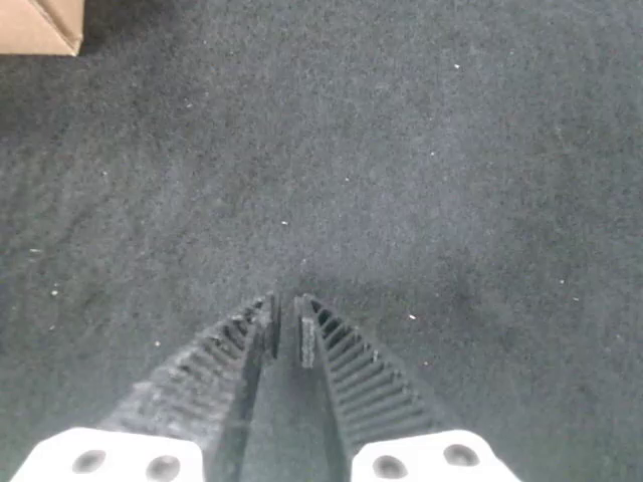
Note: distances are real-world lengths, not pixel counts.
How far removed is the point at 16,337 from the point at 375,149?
14.1cm

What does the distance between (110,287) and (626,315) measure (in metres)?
0.186

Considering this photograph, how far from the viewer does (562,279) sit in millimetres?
168

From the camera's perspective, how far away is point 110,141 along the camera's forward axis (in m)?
0.165

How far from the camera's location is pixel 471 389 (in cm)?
16.1

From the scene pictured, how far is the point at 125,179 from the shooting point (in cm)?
16.4

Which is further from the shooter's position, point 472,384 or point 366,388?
point 472,384

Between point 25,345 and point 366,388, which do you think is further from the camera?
point 25,345

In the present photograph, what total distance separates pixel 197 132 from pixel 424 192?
87 millimetres

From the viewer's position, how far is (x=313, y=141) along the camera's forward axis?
170 millimetres

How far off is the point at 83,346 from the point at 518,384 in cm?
15.1

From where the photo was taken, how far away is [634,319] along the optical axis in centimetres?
16.8

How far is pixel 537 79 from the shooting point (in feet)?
0.589

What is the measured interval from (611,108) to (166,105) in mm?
171

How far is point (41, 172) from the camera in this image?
16.2 centimetres

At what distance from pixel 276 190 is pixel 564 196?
0.108 m

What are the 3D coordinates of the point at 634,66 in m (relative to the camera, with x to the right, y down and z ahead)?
(0.128, -0.069, 0.183)

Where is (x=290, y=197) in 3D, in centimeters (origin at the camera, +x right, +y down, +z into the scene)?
(-0.9, -1.5, 16.7)

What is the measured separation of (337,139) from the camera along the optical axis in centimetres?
17.1

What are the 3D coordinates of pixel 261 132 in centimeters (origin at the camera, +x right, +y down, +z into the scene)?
(-2.0, -3.9, 17.0)
